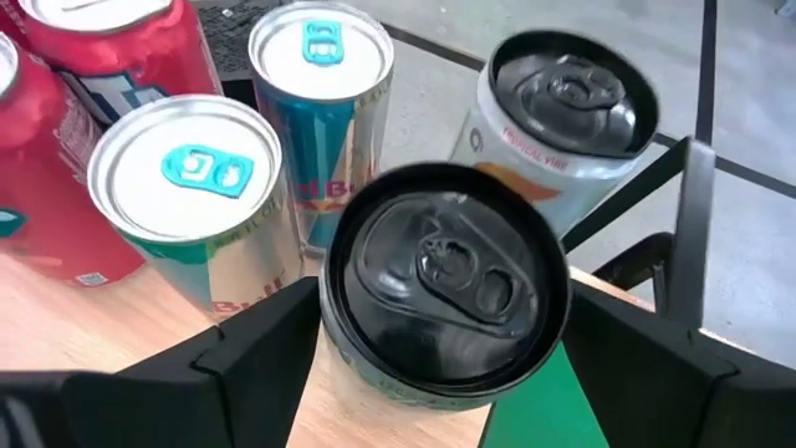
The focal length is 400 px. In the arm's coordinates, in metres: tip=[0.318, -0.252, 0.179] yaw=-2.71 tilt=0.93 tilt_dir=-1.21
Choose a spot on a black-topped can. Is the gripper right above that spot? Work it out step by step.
Black-topped can: pixel (444, 293)
Going straight down, the gripper lands at: (440, 294)
Error right in the picture ≈ -0.003 m
Error up in the picture ≈ -0.009 m
Picture right, in the arm's axes = (cos(yaw), sin(yaw)) = (cos(-2.71), sin(-2.71)) = (-0.908, -0.418)
Picture up, in the arm's axes = (-sin(yaw), cos(yaw)) = (0.418, -0.908)
Move = error right * picture right + error up * picture up = -0.003 * (-0.908, -0.418) + (-0.009) * (0.418, -0.908) = (-0.001, 0.009) m
Goal = tip + move = (0.318, -0.252) + (-0.001, 0.009) = (0.317, -0.243) m
Length of the move = sqrt((-0.001)^2 + 0.009^2) = 0.009 m
Lined up (within 0.02 m)? 0.009 < 0.02, so yes
